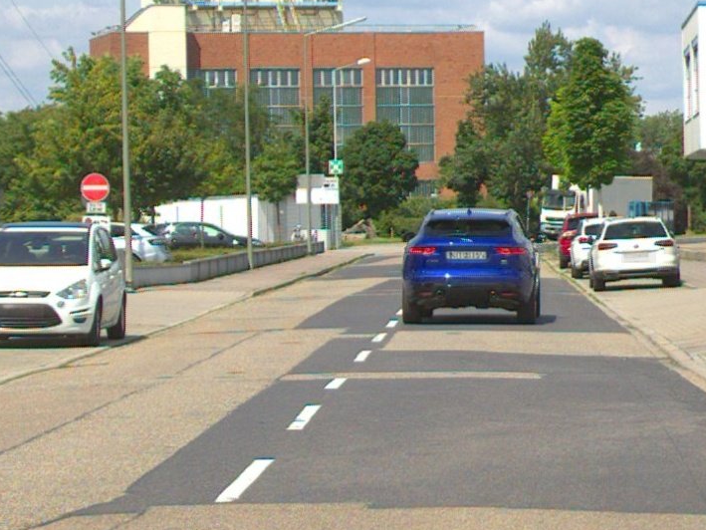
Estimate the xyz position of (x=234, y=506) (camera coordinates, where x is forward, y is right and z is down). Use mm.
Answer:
(19306, -667, 1352)

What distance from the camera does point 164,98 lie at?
80.2m

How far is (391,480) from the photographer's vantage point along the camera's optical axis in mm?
21049

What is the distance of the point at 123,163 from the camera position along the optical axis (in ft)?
262

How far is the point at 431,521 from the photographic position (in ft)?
59.3

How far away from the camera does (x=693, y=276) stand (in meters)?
70.0

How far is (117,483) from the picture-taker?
21.1 m

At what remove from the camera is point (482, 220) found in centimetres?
4801

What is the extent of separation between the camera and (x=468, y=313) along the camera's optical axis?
48388 mm

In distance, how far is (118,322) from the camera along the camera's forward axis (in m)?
44.4
